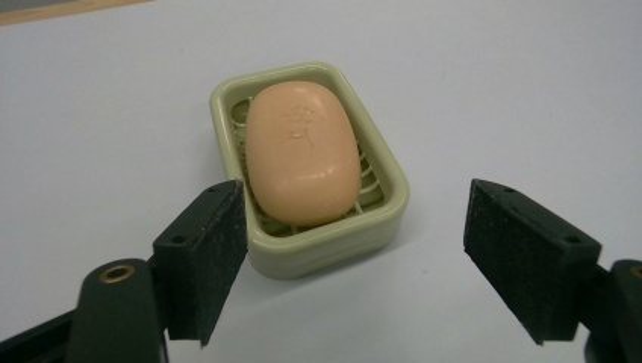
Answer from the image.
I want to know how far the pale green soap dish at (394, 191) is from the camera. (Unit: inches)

6.3in

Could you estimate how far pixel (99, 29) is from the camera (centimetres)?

28.4cm

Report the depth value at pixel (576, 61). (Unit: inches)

10.7in

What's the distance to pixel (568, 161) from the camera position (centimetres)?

21.1cm

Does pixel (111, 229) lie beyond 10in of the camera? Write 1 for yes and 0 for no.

0

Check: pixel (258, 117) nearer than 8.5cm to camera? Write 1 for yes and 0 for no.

0

